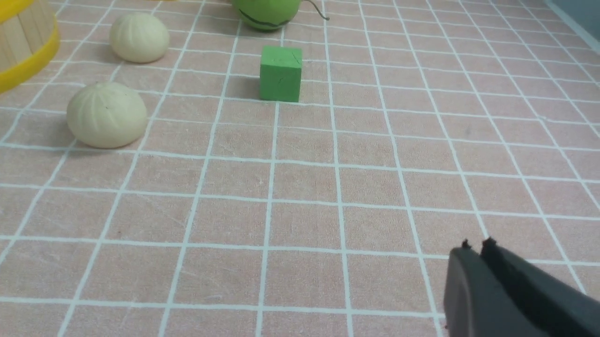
Query: Would you say the spot at (88, 183) lies more than 200 mm from where the camera is? Answer yes or no.
Result: Yes.
Query: Would you say the spot at (285, 198) lies more than 100 mm from where the camera is? Answer yes or no.
Result: Yes.
Query: Would you say the spot at (42, 135) lies more than 200 mm from where the camera is? Answer yes or no.
Result: Yes.
Query: Would you say the spot at (435, 230) lies more than 400 mm from where the camera is? Answer yes or no.
Result: No.
Query: Would you say the spot at (389, 25) lies more than 1000 mm from where the camera is? Answer yes or no.
Result: No.
